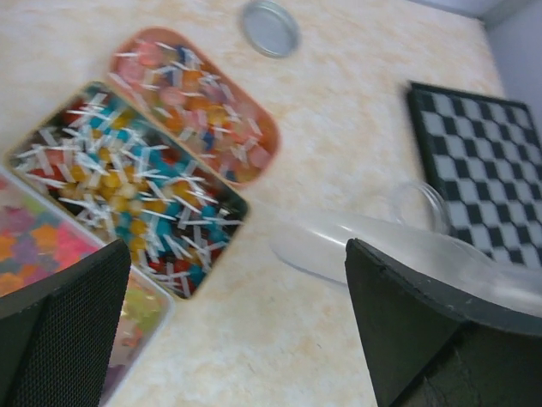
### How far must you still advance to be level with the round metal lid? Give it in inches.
That'd be 16.5in.

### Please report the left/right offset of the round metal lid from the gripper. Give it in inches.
Looks like 1.7in right.

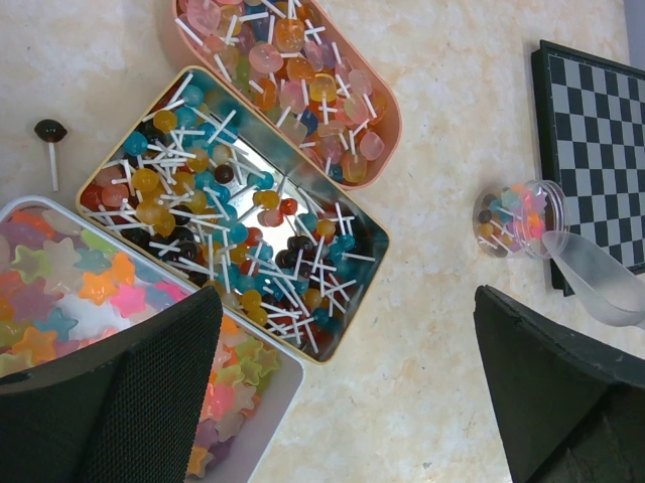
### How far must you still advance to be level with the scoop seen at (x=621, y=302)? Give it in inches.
That'd be 5.1in.

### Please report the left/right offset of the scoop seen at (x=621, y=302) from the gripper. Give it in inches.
Looks like 9.8in right.

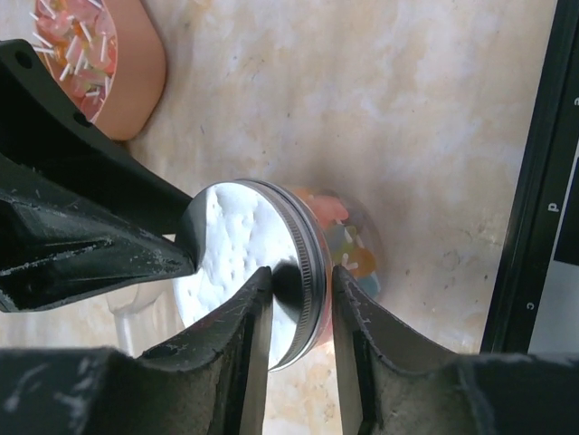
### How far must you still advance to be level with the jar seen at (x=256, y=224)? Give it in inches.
That'd be 0.7in.

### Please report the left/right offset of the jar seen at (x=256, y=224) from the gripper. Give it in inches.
Looks like 0.7in left.

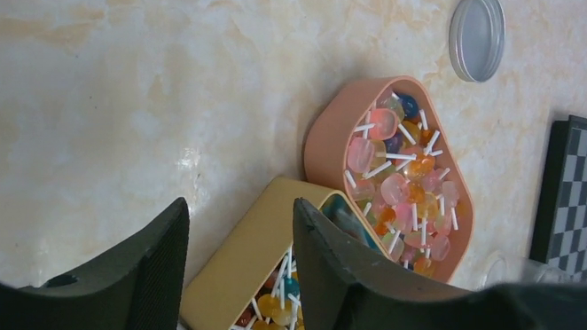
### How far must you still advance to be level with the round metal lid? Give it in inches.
That'd be 10.1in.

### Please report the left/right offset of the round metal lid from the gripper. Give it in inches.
Looks like 9.1in right.

